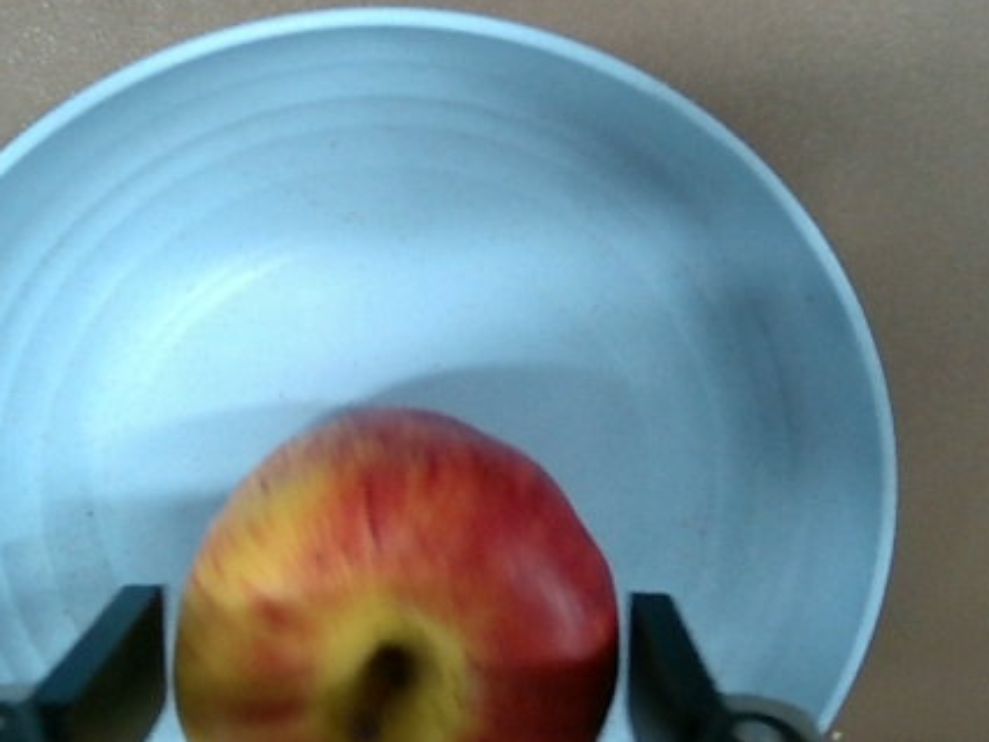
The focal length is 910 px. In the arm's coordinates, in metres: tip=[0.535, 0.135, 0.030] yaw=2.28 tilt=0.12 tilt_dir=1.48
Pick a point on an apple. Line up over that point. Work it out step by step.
Apple: pixel (396, 654)
Where the gripper would land: (397, 655)
Offset right in the picture: about -0.001 m
Offset up in the picture: about 0.018 m
Picture right, in the arm's axes = (cos(yaw), sin(yaw)) = (cos(2.28), sin(2.28)) = (-0.651, 0.759)
Picture up, in the arm's axes = (-sin(yaw), cos(yaw)) = (-0.759, -0.651)
Move = offset right * picture right + offset up * picture up = -0.001 * (-0.651, 0.759) + 0.018 * (-0.759, -0.651) = (-0.013, -0.012) m
New position = tip + move = (0.535, 0.135) + (-0.013, -0.012) = (0.522, 0.123) m
Distance to move = sqrt((-0.013)^2 + (-0.012)^2) = 0.018 m
Lined up to begin with (within 0.02 m)? 0.018 < 0.02, so yes
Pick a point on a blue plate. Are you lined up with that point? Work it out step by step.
Blue plate: pixel (299, 217)
Where the gripper would land: (397, 655)
Offset right in the picture: about -0.016 m
Offset up in the picture: about 0.078 m
Picture right, in the arm's axes = (cos(yaw), sin(yaw)) = (cos(2.28), sin(2.28)) = (-0.651, 0.759)
Picture up, in the arm's axes = (-sin(yaw), cos(yaw)) = (-0.759, -0.651)
Move = offset right * picture right + offset up * picture up = -0.016 * (-0.651, 0.759) + 0.078 * (-0.759, -0.651) = (-0.049, -0.063) m
New position = tip + move = (0.535, 0.135) + (-0.049, -0.063) = (0.486, 0.072) m
Distance to move = sqrt((-0.049)^2 + (-0.063)^2) = 0.080 m
Lined up (within 0.02 m)? 0.080 >= 0.02, so no
